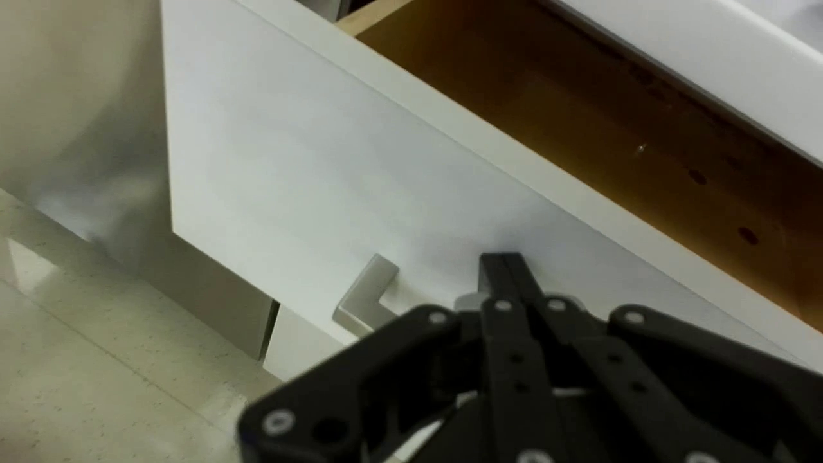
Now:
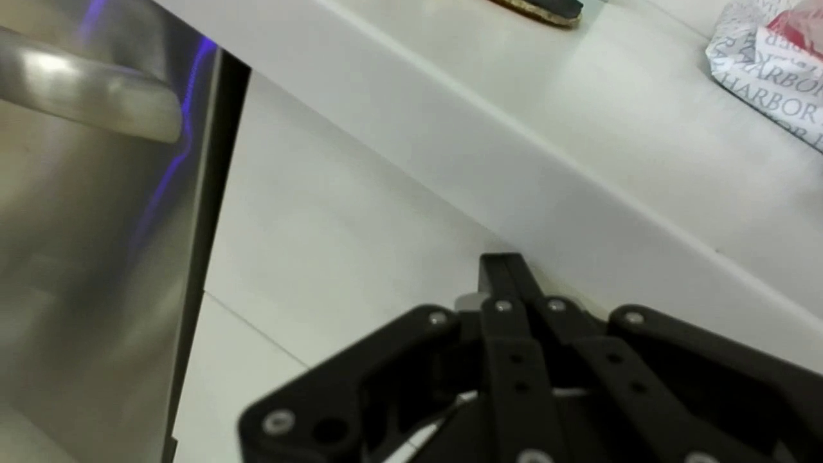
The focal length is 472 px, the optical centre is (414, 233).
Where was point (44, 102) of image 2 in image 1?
out of view
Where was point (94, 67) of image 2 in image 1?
out of view
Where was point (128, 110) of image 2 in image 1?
out of view
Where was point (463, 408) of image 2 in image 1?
on the gripper
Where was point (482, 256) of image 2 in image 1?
on the gripper
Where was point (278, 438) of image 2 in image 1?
on the gripper
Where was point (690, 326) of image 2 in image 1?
on the gripper
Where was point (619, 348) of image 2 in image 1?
on the gripper
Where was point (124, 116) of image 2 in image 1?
out of view
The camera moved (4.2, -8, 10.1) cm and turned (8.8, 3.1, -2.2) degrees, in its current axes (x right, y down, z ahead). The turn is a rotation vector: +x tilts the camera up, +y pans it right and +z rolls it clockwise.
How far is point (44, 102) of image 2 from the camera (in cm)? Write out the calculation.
Match in image 1: out of view, so can't triangulate
Depth by eye ≈ 21.3 cm
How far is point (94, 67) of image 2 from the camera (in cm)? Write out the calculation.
Match in image 1: out of view, so can't triangulate
Depth by eye ≈ 21.4 cm
